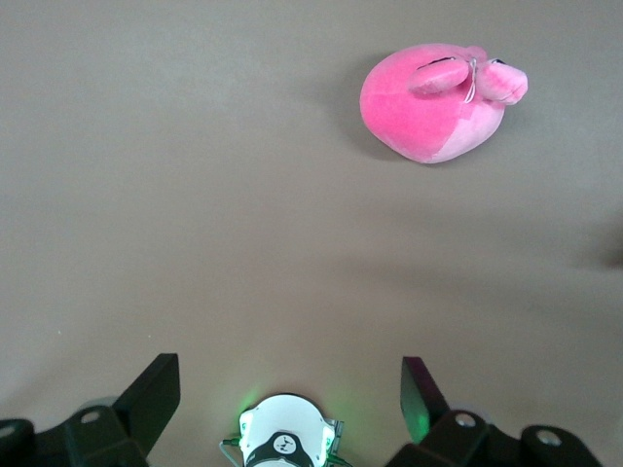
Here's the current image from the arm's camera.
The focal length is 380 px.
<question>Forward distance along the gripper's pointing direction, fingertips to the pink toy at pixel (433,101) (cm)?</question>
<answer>28 cm</answer>
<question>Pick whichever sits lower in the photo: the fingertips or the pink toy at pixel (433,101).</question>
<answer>the fingertips</answer>
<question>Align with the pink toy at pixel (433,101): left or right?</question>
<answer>right</answer>
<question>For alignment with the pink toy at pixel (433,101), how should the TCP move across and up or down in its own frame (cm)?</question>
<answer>15 cm to the right, 19 cm up</answer>
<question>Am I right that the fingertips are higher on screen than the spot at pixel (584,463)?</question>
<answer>yes</answer>
